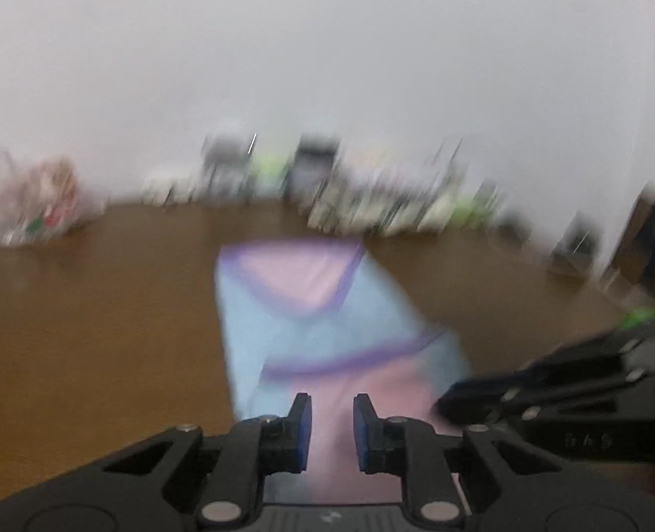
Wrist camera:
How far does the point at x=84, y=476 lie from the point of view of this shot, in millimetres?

Close to 56 mm.

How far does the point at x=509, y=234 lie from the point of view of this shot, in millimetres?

Somewhere near 634 mm.

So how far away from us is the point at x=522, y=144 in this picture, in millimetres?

769 mm from the camera.

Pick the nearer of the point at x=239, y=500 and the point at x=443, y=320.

The point at x=239, y=500 is closer to the camera.

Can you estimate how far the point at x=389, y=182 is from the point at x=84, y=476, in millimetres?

My estimate is 461 mm.

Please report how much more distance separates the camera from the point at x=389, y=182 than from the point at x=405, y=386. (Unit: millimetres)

By about 228 mm.

